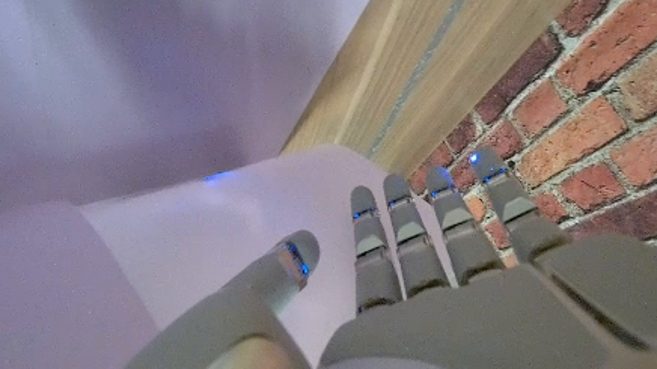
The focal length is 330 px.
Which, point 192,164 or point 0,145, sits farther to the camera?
point 192,164

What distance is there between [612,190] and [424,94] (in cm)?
31.9

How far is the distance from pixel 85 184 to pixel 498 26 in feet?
1.368

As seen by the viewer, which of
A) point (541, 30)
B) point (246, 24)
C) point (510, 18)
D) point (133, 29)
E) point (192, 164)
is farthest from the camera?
point (541, 30)

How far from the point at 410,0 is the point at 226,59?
5.64 inches

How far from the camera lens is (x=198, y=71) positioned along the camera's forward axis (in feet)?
0.684

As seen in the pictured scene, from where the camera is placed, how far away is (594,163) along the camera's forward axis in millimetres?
467

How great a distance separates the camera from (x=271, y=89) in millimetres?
259

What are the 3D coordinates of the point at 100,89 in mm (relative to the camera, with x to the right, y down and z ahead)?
(-113, -43, 186)

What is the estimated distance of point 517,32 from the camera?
0.423 m

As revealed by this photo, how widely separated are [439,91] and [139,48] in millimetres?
369

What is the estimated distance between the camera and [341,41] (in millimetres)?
254

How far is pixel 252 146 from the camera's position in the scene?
0.313 meters

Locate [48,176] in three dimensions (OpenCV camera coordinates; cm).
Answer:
(-16.3, -0.3, 21.8)

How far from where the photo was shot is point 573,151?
48.9 centimetres

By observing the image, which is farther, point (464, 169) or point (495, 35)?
point (464, 169)

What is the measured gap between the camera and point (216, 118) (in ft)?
0.829
